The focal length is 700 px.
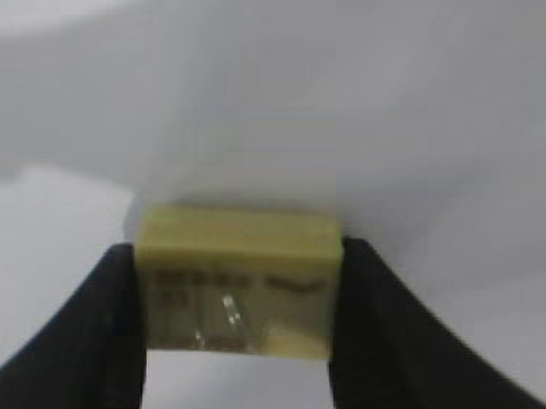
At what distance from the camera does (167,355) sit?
5.27 inches

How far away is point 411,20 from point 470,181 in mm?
29

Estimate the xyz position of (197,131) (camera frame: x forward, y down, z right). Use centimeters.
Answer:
(11.0, -1.1, -1.2)

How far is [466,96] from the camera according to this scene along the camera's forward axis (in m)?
0.107

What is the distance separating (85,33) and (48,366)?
1.87 inches

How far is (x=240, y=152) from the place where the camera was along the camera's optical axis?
0.366ft

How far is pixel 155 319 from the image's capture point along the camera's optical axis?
0.111 metres

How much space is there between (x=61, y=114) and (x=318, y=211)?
0.044 m

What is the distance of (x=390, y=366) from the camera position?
8.4 cm

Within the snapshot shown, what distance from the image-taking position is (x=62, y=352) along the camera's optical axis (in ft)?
0.281

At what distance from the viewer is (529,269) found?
4.85 inches

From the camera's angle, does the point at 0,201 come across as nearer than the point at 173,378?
Yes

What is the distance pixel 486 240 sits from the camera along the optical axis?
12.0cm

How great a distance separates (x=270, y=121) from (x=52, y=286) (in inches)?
1.99

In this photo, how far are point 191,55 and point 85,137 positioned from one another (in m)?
0.022

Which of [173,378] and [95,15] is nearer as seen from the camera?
[95,15]

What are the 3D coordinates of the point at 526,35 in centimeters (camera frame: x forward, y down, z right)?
(10.2, -2.4, 3.6)

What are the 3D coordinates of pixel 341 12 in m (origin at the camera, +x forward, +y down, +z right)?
(0.100, -0.028, 0.010)

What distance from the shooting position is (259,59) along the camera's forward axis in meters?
0.103

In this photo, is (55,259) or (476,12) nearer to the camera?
(476,12)

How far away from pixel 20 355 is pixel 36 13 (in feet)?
0.157
